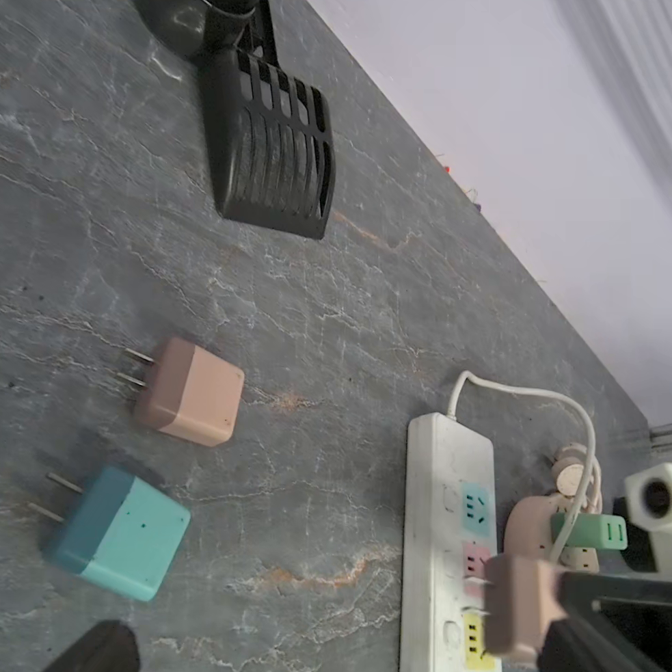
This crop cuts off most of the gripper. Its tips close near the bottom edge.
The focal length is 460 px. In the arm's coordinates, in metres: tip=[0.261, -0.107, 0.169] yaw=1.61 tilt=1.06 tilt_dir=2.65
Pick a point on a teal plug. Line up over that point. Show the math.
Teal plug: at (117, 541)
Spot straight below the gripper: (97, 613)
Offset right in the image: about -0.005 m, after correcting for the viewing angle (in raw pixels, the point is right of the landing spot)
Offset up in the image: about 0.026 m
Image right, in the arm's axes = (cos(yaw), sin(yaw)) = (cos(1.61), sin(1.61)) = (-0.039, 0.999)
Image up, in the arm's axes = (-sin(yaw), cos(yaw)) = (-0.999, -0.039)
Move = offset right * image right + offset up * image up = -0.005 * (-0.039, 0.999) + 0.026 * (-0.999, -0.039) = (-0.026, -0.006) m
New position = tip + move = (0.261, -0.107) + (-0.026, -0.006) = (0.235, -0.113) m
Distance to move = sqrt((-0.026)^2 + (-0.006)^2) = 0.027 m
Lined up before moving (within 0.02 m)? 0.027 >= 0.02, so no
